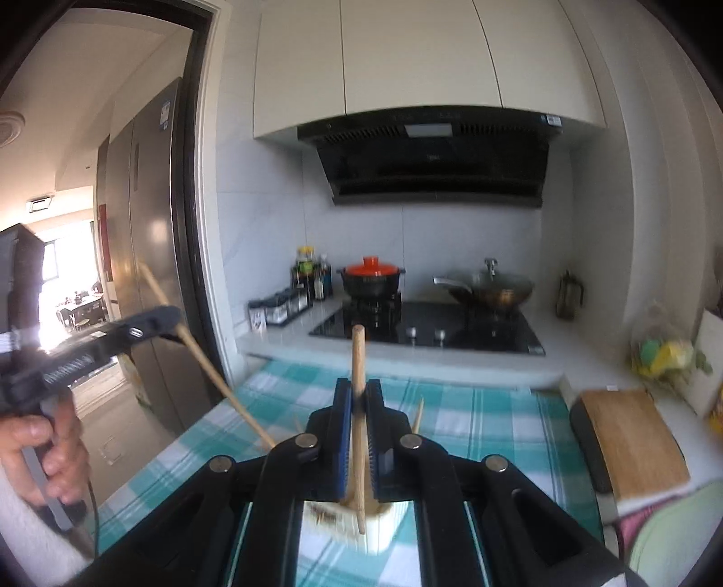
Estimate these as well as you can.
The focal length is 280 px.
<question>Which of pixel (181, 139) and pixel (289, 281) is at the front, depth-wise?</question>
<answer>pixel (181, 139)</answer>
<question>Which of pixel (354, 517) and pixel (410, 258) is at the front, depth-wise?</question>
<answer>pixel (354, 517)</answer>
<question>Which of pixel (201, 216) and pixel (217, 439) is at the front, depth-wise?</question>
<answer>pixel (217, 439)</answer>
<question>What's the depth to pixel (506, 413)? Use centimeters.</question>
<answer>55.1</answer>
